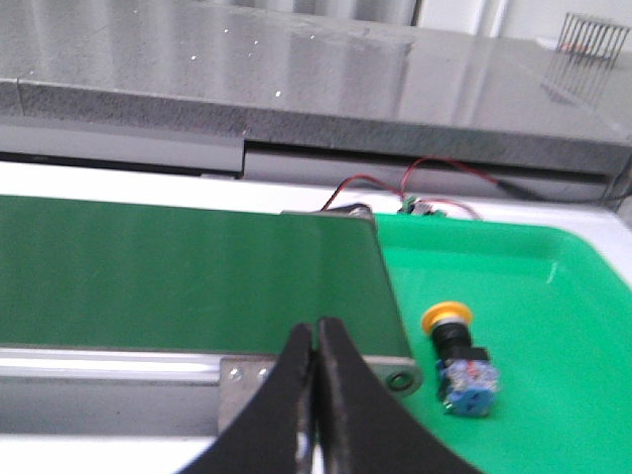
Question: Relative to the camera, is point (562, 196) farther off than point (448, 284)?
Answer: Yes

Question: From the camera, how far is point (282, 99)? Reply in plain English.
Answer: Approximately 0.56 meters.

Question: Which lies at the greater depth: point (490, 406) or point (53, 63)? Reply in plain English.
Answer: The more distant is point (53, 63).

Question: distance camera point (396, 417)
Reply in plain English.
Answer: 0.07 meters.

